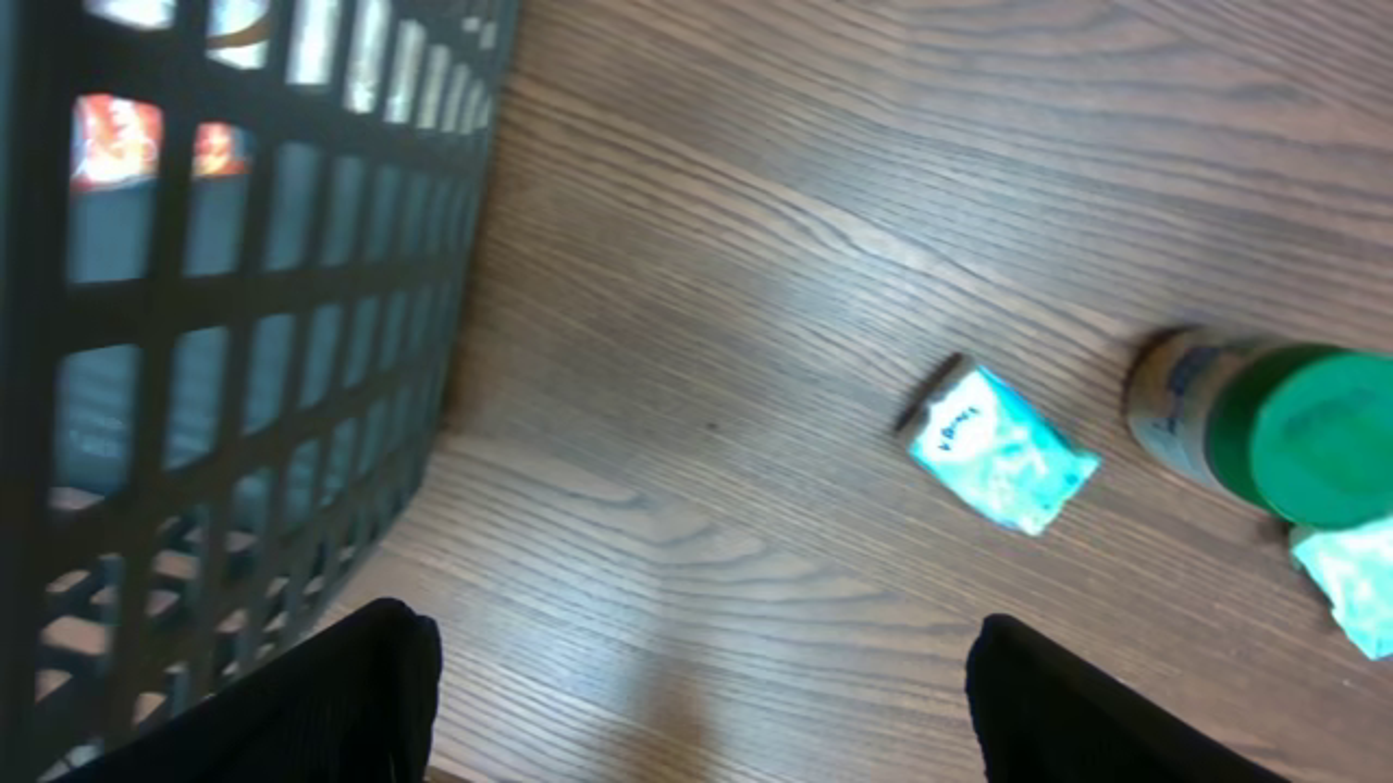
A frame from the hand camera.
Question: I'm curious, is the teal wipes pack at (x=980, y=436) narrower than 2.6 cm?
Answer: No

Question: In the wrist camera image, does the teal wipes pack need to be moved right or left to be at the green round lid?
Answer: right

